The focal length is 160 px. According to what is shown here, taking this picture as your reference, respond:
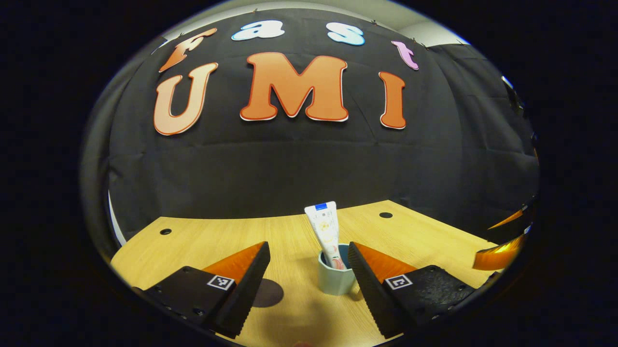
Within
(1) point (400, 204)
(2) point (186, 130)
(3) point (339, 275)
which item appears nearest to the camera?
(3) point (339, 275)

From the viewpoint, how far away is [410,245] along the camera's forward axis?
37.4 cm

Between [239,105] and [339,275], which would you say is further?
[239,105]

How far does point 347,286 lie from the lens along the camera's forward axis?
21.3cm

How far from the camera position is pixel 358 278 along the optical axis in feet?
0.324

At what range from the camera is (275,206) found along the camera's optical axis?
2.039ft

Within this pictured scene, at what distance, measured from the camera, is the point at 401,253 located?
34.4cm

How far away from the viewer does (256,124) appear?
51.4 centimetres

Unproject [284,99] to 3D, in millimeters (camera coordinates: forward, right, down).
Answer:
(502, -89, -318)

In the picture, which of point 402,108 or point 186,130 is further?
point 402,108

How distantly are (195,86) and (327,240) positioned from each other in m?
0.741

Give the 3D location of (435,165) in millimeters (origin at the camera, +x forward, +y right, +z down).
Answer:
(846, 925, -82)

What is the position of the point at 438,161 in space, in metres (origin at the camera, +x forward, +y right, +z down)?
(0.845, 0.965, -0.116)

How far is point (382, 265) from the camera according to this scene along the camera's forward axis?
3.54 inches

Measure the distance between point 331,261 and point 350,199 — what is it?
0.506 meters

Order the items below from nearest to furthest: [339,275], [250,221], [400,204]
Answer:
1. [339,275]
2. [250,221]
3. [400,204]

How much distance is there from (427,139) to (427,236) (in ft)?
2.354

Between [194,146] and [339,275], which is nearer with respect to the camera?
[339,275]

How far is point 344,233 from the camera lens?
1.652 ft

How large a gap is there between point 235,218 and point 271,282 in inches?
15.66

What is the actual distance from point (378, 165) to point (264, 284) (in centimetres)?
71.4

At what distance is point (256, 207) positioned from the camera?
1.977 feet

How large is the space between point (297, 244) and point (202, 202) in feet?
1.427
